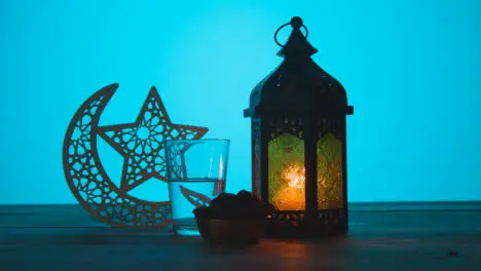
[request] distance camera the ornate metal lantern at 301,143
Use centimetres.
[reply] about 146 centimetres
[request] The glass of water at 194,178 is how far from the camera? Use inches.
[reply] about 57 inches
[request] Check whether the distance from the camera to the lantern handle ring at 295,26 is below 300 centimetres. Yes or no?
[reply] yes
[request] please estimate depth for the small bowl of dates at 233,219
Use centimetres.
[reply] about 137 centimetres
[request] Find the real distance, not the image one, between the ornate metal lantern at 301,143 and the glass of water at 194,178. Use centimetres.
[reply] about 14 centimetres
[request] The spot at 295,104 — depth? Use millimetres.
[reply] about 1459 millimetres
